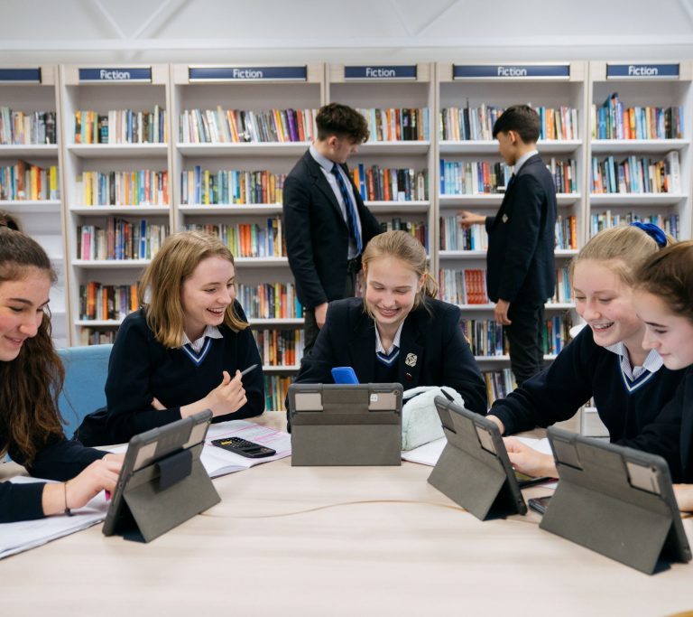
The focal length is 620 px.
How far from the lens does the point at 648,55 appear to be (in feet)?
14.1

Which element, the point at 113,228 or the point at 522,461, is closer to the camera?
the point at 522,461

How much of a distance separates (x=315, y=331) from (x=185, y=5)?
8.62 feet

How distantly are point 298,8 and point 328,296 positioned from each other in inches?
90.0

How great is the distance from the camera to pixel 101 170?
425 cm

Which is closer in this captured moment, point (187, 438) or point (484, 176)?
point (187, 438)

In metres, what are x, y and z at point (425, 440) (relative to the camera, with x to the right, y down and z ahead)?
(0.19, 0.31, 1.47)

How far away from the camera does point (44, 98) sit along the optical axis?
4.24 metres

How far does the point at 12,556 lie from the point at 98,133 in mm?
3592

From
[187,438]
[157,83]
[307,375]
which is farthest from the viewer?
[157,83]

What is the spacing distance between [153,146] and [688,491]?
365cm

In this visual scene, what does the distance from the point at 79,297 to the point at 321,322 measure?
1937mm

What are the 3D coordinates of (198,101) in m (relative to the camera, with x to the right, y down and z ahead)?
(-1.00, -1.40, 4.19)

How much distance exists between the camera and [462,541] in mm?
976

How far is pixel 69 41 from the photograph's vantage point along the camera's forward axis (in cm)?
424

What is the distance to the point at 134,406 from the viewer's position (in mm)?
1693

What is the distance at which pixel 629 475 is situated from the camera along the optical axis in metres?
0.88

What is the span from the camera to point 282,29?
4301 mm

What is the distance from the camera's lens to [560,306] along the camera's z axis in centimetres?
405

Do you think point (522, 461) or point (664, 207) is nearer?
point (522, 461)

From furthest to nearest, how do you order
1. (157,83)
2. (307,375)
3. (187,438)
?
(157,83) > (307,375) > (187,438)

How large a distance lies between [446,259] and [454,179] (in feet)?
1.80

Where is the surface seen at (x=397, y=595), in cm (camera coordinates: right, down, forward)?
(7, 38, 82)
